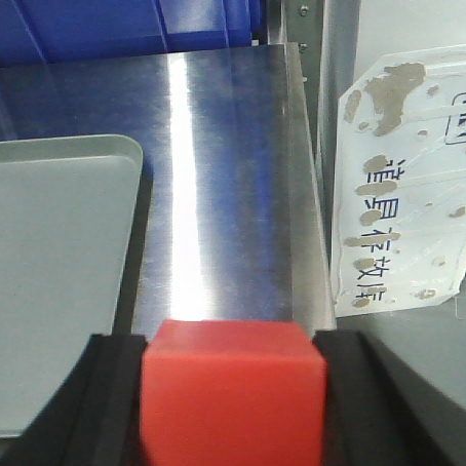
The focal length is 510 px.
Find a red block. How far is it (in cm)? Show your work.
Pixel: (232, 404)
Opposite edges: (141, 406), (323, 406)
Size in pixels = 323 − 141 = 182 px
Real size ≈ 3.3 cm
Distance = focal length × real size ÷ size in pixels = 510 × 3.3 ÷ 182 = 9.2 cm
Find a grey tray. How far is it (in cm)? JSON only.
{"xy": [15, 228], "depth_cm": 38.3}
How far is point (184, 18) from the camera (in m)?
0.538
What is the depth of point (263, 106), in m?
0.457
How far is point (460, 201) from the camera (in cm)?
94.2
